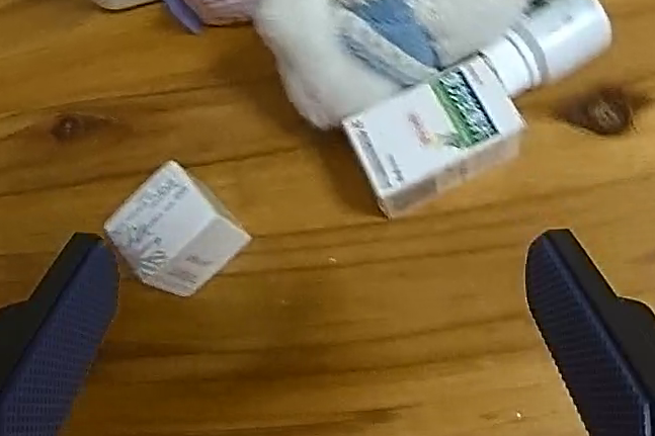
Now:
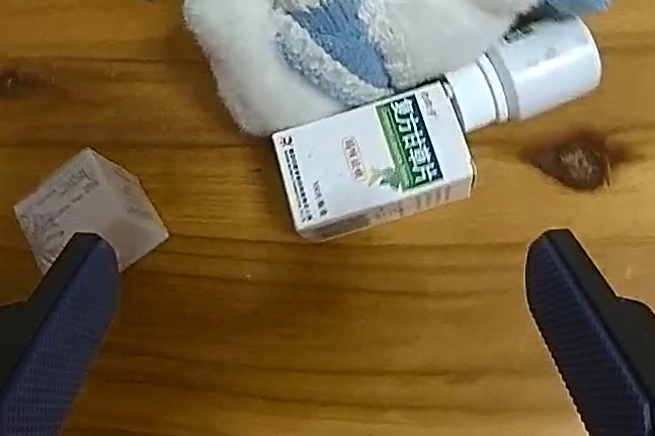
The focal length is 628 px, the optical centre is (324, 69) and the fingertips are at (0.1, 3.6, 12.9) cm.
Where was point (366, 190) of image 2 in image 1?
[435, 153]
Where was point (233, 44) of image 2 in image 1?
[302, 42]
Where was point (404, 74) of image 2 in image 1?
[449, 51]
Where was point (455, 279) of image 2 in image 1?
[517, 229]
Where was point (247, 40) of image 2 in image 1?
[314, 38]
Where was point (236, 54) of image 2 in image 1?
[305, 51]
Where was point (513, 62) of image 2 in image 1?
[538, 31]
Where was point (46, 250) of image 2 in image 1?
[143, 259]
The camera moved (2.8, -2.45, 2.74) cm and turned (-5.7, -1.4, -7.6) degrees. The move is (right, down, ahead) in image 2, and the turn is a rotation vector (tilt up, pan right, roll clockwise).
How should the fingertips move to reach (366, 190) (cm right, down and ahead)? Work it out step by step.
Same point in image 1: (435, 153)
Lens distortion: small
Corrected for the turn = (435, 153) rotated by (5.7, 1.4, 7.6) degrees = (442, 105)
Shift in y = 105 - 190 = -85 px
Pixels from centre = 105 - 69 = 36 px
Depth = (focal length * move down - pixels from centre * move ahead) / shift = (628 * (-2.45) - 36 * 2.74) / (-85) = (-1538.6 - 98.64) / (-85) = -1637.24 / (-85) = 19.3 cm
Right of the camera = (x - centre x) * depth / focal length = (366 - 324) * 19.3 / 628 = 1.3 cm
Down from the camera = (y - centre y) * depth / focal length = (190 - 69) * 19.3 / 628 = 3.7 cm
From the fingertips = (right, down, depth) - fingertips = (1.3, 3.7, 19.3) - (0.1, 3.6, 12.9) = (1.2, 0.1, 6.4) cm
Would closing now pinch that exact spot? no
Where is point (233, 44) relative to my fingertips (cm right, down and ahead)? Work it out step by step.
Same point in image 1: (302, 42)
Lens distortion: small
Corrected for the turn = (302, 42) rotated by (5.7, 1.4, 7.6) degrees = (325, -23)
Shift in x = 325 - 233 = 92 px
Pixels from centre = 325 - 324 = 1 px
Depth = (focal length * move right - pixels from centre * move ahead) / shift = (628 * 2.8 - 1 * 2.74) / 92 = (1758.4 - 2.74) / 92 = 1755.66 / 92 = 19.1 cm
Right of the camera = (x - centre x) * depth / focal length = (233 - 324) * 19.1 / 628 = -2.8 cm
Down from the camera = (y - centre y) * depth / focal length = (44 - 69) * 19.1 / 628 = -0.8 cm
From the fingertips = (right, down, depth) - fingertips = (-2.8, -0.8, 19.1) - (0.1, 3.6, 12.9) = (-2.9, -4.4, 6.2) cm
Would closing now pinch that exact spot? no
